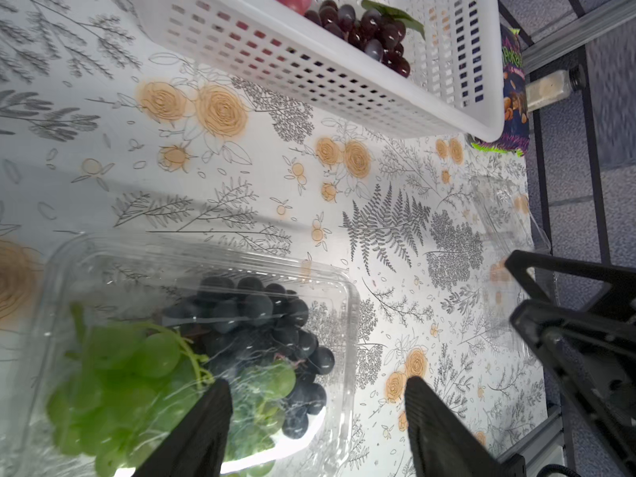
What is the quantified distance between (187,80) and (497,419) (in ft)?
1.874

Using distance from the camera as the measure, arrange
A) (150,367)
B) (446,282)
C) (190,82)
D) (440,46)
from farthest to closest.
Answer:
1. (446,282)
2. (440,46)
3. (190,82)
4. (150,367)

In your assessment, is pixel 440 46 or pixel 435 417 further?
pixel 440 46

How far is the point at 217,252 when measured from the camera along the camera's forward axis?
0.206m

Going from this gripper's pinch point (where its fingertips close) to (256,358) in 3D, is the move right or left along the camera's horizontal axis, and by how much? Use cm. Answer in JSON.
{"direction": "left", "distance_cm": 3.5}

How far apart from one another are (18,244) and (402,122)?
11.79 inches

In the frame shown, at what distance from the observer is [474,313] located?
0.410 metres

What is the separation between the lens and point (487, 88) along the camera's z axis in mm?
280

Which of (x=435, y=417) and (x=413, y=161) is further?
(x=413, y=161)

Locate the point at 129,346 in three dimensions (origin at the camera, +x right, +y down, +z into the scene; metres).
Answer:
(-0.083, 0.044, 0.117)

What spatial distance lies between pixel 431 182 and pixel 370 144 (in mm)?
118

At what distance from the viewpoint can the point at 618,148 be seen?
51.6 centimetres

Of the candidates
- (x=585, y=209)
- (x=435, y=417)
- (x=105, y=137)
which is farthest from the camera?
(x=585, y=209)

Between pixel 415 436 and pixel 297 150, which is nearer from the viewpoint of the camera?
pixel 415 436

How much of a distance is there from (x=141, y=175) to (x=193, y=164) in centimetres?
3.5

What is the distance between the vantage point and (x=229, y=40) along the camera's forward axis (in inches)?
6.57

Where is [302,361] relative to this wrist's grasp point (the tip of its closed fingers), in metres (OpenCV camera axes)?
(-0.009, 0.027, 0.083)

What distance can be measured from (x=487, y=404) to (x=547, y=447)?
0.816 feet

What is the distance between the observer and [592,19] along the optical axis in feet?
1.767

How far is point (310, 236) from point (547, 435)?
2.056 feet

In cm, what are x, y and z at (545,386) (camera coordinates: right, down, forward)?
(47.2, 28.9, 56.4)

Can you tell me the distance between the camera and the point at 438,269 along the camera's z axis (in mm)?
367

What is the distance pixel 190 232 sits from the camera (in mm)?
196

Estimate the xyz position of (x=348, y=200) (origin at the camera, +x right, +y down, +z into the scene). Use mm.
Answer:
(33, -38, 286)

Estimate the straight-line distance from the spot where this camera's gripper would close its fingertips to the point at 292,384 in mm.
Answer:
77

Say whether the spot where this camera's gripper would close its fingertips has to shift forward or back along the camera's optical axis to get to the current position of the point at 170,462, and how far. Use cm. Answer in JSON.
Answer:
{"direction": "back", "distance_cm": 3.0}

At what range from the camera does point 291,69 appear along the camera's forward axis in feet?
0.633
